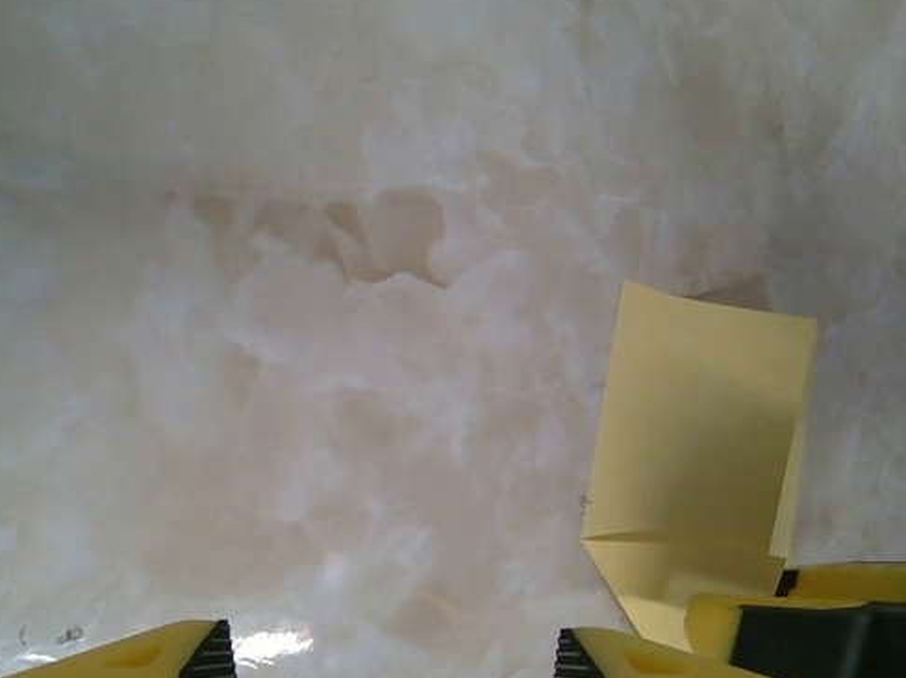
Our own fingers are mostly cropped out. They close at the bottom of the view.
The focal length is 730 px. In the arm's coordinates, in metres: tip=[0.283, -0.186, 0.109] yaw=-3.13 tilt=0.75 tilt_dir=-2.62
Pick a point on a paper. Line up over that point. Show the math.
Paper: at (692, 493)
Spot straight below the gripper: (134, 504)
Error right in the picture ≈ 0.225 m
Error up in the picture ≈ -0.030 m
Picture right, in the arm's axes = (cos(yaw), sin(yaw)) = (cos(-3.13), sin(-3.13)) = (-1.000, -0.012)
Picture up, in the arm's axes = (-sin(yaw), cos(yaw)) = (0.012, -1.000)
Move = error right × picture right + error up × picture up = 0.225 × (-1.000, -0.012) + (-0.030) × (0.012, -1.000) = (-0.225, 0.027) m
Goal = tip + move = (0.283, -0.186) + (-0.225, 0.027) = (0.058, -0.159) m
Length of the move = √((-0.225)² + 0.027²) = 0.227 m
Lined up before moving (within 0.02 m)? 0.227 ≥ 0.02, so no
